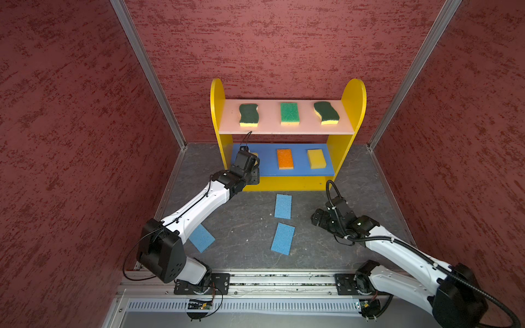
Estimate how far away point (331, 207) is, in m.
0.65
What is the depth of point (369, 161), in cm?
115.9
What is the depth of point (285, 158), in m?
0.96
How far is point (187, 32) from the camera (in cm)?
79.0
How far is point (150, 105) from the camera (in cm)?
94.4
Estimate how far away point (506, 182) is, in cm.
56.2
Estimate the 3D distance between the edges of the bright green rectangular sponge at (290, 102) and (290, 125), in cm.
11.2
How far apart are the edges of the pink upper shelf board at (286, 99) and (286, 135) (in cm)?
16.8
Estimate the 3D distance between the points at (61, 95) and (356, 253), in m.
1.13
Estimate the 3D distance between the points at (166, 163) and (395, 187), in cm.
125.4
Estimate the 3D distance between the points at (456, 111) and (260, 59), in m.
0.77
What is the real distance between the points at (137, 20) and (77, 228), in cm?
77.0
